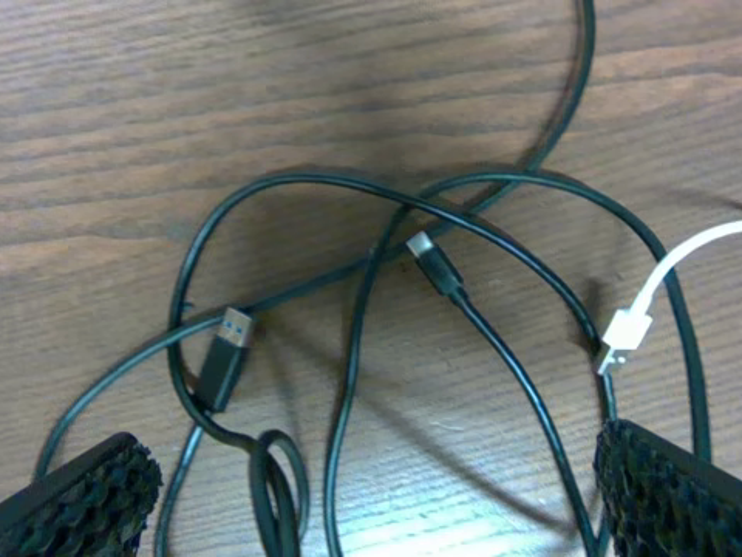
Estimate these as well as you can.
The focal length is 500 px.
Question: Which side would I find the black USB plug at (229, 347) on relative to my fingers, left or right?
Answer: left

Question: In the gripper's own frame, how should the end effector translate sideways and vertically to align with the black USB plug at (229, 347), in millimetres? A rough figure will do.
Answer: 52 mm left, 35 mm down

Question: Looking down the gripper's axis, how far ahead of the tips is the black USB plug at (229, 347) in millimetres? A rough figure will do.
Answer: 89 mm

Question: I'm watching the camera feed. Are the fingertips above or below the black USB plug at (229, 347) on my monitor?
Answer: below

